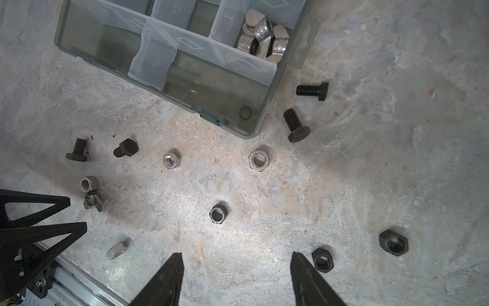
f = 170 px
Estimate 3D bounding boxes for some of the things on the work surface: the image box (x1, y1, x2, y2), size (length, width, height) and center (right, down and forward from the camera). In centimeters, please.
1. black hex bolt: [296, 81, 329, 101], [3.1, 1.8, 1.8], [7.5, -6.2, 20.2] cm
2. black hex bolt: [283, 108, 311, 143], [3.5, 2.2, 2.3], [5.7, -2.9, 20.2] cm
3. black hex bolt: [113, 138, 139, 157], [3.5, 2.2, 2.2], [-17.7, -0.2, 24.9] cm

